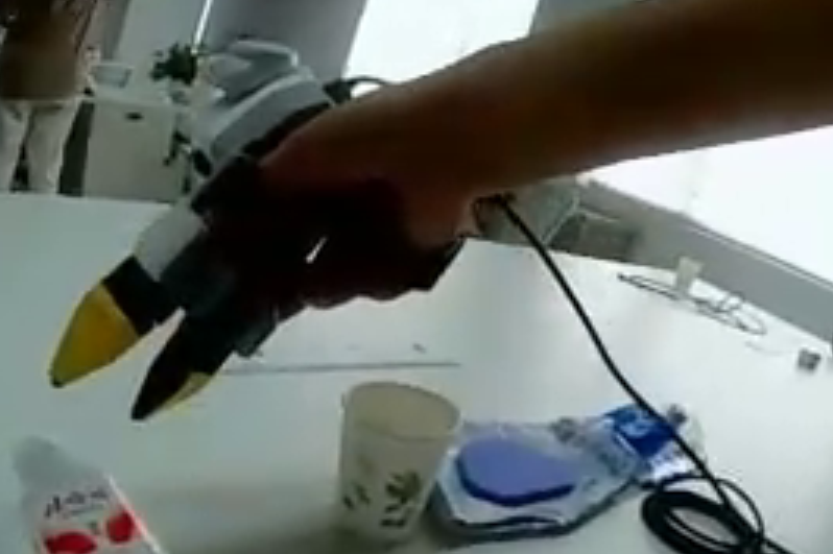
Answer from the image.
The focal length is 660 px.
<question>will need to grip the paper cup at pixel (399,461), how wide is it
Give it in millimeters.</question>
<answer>54 mm.</answer>
